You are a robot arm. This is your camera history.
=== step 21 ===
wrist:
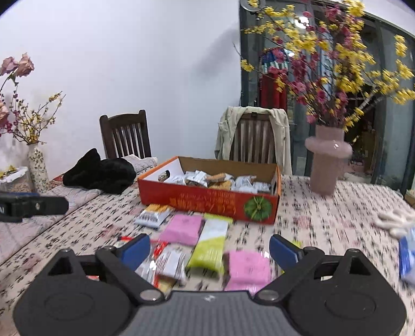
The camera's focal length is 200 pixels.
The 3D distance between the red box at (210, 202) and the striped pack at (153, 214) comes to twelve centimetres.
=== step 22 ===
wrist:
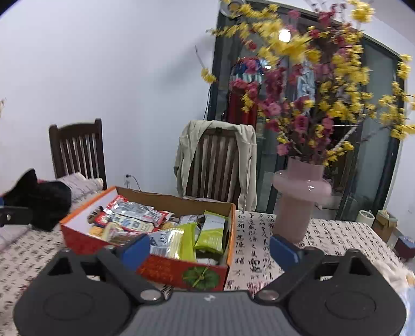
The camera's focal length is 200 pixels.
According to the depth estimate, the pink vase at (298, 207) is forty-two centimetres from the camera.
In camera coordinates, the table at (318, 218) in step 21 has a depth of forty centimetres.
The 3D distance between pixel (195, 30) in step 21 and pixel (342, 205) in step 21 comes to two hundred centimetres.
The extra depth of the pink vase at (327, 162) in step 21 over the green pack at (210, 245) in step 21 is nineteen centimetres.
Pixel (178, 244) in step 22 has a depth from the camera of thirty-three centimetres.
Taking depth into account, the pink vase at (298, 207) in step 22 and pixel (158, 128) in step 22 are one hundred sixty centimetres apart.
